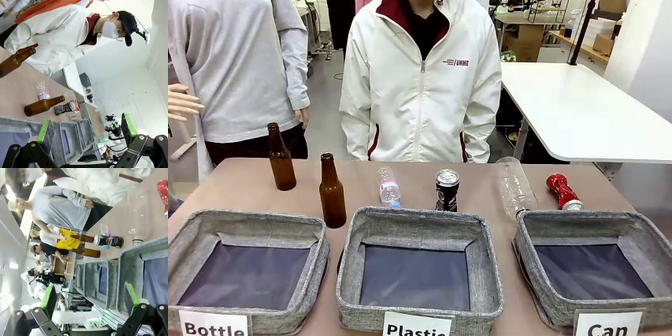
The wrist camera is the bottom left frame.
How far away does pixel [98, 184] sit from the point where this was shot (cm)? Pixel [98, 184] sits about 66.7 cm away.
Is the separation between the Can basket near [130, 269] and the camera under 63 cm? Yep.
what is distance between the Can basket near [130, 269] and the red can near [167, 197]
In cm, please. About 27.8 cm, straight-line.
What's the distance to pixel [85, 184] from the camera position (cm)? 69.7 cm or so.
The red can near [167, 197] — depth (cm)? 29.0 cm, roughly.
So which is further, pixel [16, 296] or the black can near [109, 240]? It would be pixel [16, 296].
